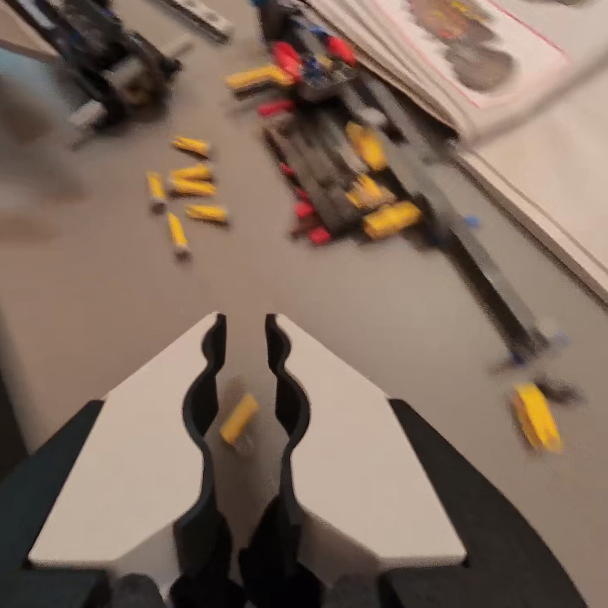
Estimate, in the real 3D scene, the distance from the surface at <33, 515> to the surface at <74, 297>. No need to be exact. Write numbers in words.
fourteen centimetres
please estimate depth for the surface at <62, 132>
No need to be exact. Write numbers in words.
twenty-two centimetres
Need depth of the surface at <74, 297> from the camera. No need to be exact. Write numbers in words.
eighteen centimetres
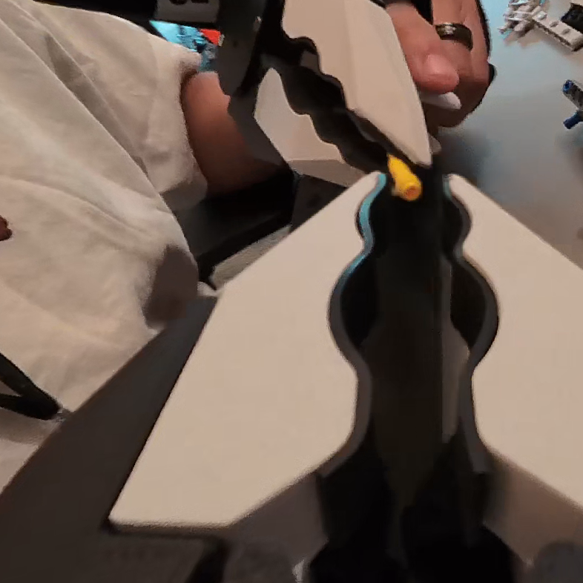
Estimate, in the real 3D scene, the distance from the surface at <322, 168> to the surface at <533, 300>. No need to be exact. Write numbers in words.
eleven centimetres
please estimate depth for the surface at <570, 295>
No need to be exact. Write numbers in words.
nine centimetres
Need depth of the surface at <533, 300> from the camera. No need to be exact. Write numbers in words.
nine centimetres
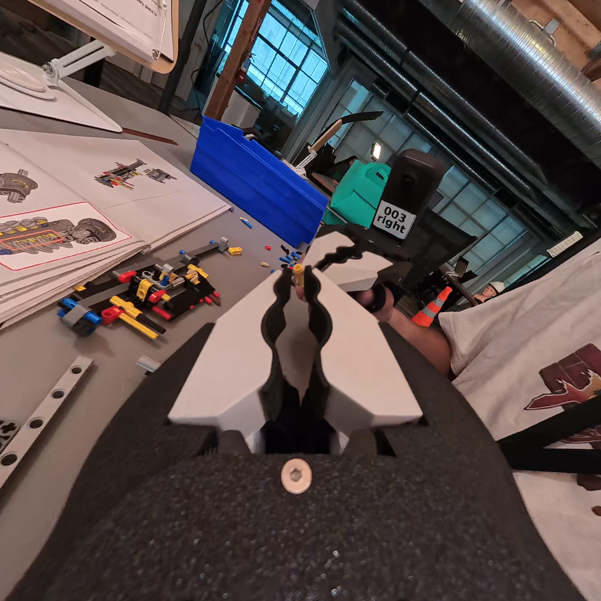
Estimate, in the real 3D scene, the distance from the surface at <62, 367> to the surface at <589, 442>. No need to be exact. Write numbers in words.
thirty-seven centimetres
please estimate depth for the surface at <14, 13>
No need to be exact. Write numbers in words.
two hundred thirty-four centimetres
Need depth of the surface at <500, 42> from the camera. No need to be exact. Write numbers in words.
two hundred fifty-six centimetres
